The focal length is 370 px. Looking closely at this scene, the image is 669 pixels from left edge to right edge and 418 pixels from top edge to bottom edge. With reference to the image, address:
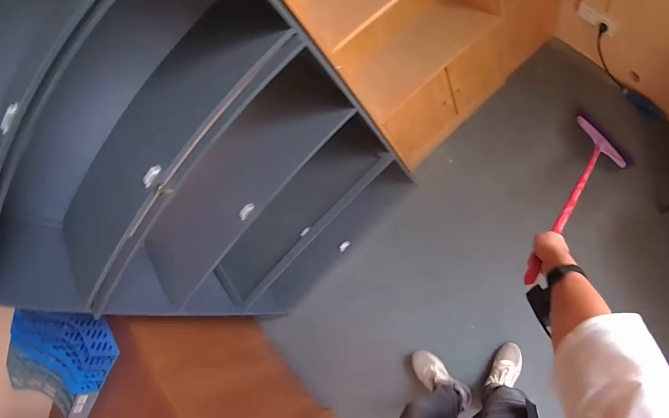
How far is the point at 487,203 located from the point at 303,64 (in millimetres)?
938

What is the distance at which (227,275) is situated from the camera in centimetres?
116.7

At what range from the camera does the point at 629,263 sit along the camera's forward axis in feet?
3.30

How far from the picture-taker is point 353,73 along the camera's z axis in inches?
44.61

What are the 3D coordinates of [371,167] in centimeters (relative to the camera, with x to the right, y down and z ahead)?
(11.4, -13.2, 116.1)

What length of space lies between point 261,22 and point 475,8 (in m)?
0.74

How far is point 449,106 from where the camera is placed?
4.323ft

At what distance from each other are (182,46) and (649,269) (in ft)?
5.29

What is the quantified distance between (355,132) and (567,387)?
869 mm

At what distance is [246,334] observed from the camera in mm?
1484

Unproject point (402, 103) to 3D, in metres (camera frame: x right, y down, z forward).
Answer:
(0.211, -0.347, 1.165)

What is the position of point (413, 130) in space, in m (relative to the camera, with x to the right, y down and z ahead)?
(0.281, -0.287, 1.312)

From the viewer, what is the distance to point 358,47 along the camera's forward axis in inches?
44.06

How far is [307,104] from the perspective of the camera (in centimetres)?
87.9

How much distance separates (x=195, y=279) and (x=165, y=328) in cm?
24.6

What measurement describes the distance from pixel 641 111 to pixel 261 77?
155.9cm

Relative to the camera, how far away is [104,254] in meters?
0.86

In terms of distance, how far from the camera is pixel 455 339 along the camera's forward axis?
4.365 feet
